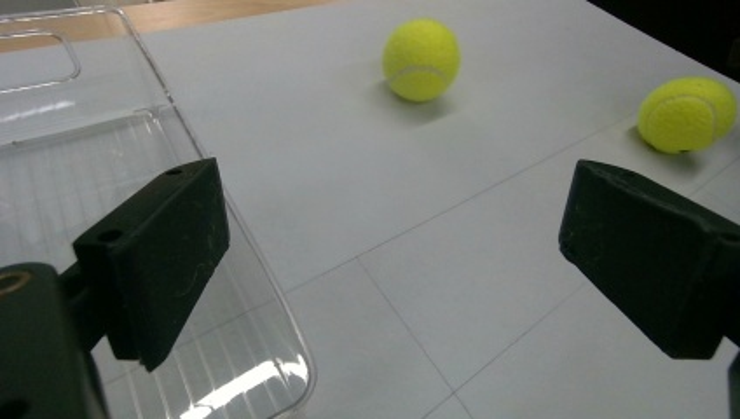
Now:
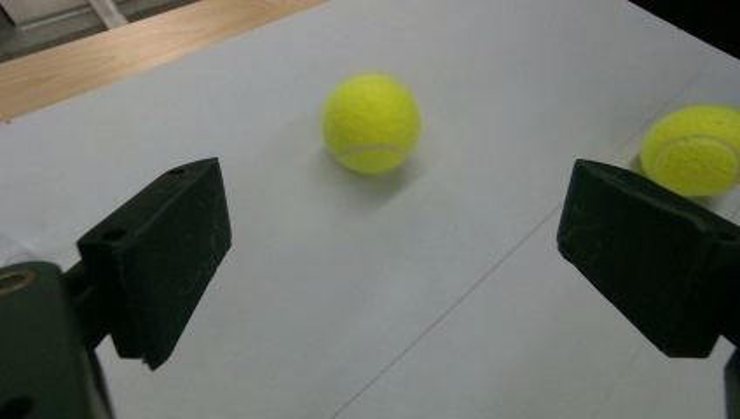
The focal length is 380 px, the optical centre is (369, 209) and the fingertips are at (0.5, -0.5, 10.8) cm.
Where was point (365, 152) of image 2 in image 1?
[416, 72]
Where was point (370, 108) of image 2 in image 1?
[425, 36]
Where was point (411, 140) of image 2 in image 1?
[453, 70]
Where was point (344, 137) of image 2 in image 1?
[402, 58]
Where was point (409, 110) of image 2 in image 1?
[454, 46]
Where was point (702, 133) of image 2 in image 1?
[686, 92]
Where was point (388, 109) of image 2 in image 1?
[439, 39]
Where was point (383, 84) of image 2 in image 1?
[436, 23]
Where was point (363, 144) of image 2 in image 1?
[416, 63]
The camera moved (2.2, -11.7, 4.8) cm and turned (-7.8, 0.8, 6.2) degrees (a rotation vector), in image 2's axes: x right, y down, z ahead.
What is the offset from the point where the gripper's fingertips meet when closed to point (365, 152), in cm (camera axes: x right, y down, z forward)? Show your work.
Match in image 1: (416, 72)
Lens distortion: small
With the camera's turn undone = (416, 72) rotated by (7.8, -0.8, -6.2) degrees = (394, 6)
Parallax in y = 6 - 152 = -146 px
Pixels from centre = 6 - 209 = -203 px
Depth = (focal length * move down - pixels from centre * move ahead) / parallax = (380 * (-11.7) - (-203) * 4.8) / (-146) = (-4446 - (-974.4)) / (-146) = -3471.6 / (-146) = 23.8 cm
Right of the camera = (x - centre x) * depth / focal length = (365 - 369) * 23.8 / 380 = -0.3 cm
Down from the camera = (y - centre y) * depth / focal length = (152 - 209) * 23.8 / 380 = -3.6 cm
Offset = (right, down, depth) - fingertips = (-0.3, -3.6, 23.8) - (0.5, -0.5, 10.8) = (-0.8, -3.1, 13.0) cm
Between the fingers? no
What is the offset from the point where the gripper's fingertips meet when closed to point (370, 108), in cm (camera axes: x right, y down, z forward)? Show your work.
Match in image 1: (425, 36)
Lens distortion: small
With the camera's turn undone = (425, 36) rotated by (7.8, -0.8, -6.2) degrees = (400, -36)
Parallax in y = -36 - 108 = -144 px
Pixels from centre = -36 - 209 = -245 px
Depth = (focal length * move down - pixels from centre * move ahead) / parallax = (380 * (-11.7) - (-245) * 4.8) / (-144) = (-4446 - (-1176)) / (-144) = -3270 / (-144) = 22.7 cm
Right of the camera = (x - centre x) * depth / focal length = (370 - 369) * 22.7 / 380 = 0.1 cm
Down from the camera = (y - centre y) * depth / focal length = (108 - 209) * 22.7 / 380 = -6.0 cm
Offset = (right, down, depth) - fingertips = (0.1, -6.0, 22.7) - (0.5, -0.5, 10.8) = (-0.4, -5.5, 11.9) cm
Between the fingers? no
